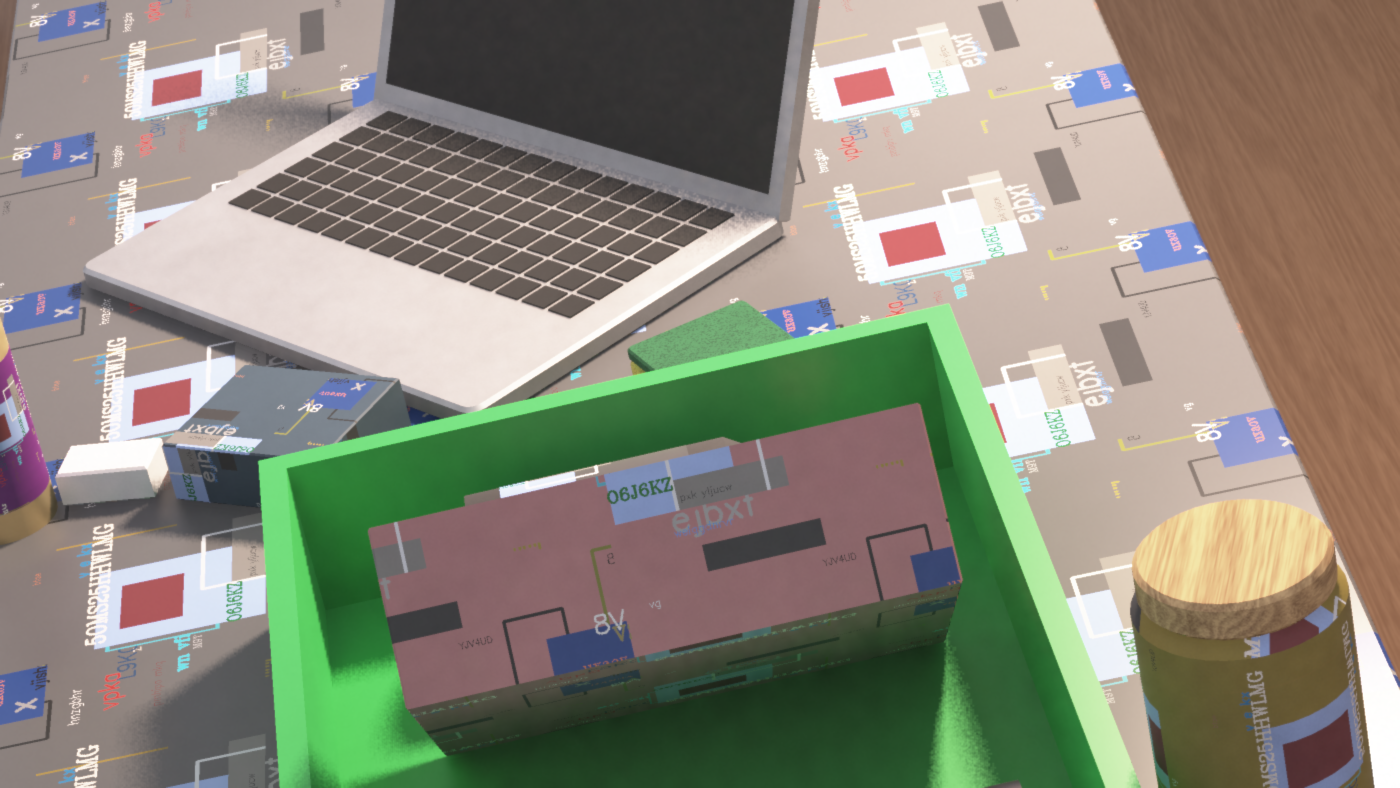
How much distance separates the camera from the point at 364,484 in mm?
1742

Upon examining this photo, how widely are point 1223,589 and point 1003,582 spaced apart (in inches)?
10.03

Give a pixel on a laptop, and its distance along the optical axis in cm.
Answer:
[499,195], 206.5 cm

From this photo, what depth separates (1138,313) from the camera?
1.866 metres

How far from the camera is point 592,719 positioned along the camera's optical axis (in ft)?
5.394

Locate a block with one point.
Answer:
(112, 472)

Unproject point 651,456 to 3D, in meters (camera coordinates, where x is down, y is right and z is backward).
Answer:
(0.026, -0.020, -1.702)

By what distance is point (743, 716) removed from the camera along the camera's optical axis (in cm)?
163.8

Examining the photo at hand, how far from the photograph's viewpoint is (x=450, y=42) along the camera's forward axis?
215.2 centimetres

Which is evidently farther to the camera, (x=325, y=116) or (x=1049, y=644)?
(x=325, y=116)

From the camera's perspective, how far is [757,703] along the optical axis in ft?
5.395

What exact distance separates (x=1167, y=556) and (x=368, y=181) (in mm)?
773

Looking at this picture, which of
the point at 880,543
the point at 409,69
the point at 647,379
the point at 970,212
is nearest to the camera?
the point at 880,543

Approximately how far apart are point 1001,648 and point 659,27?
19.89 inches

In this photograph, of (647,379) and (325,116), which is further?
(325,116)

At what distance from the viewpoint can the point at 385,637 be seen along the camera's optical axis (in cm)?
174.0

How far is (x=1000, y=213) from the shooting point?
1976 mm

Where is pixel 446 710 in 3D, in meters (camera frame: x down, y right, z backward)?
(0.116, -0.093, -1.514)

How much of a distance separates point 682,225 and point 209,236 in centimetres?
25.7
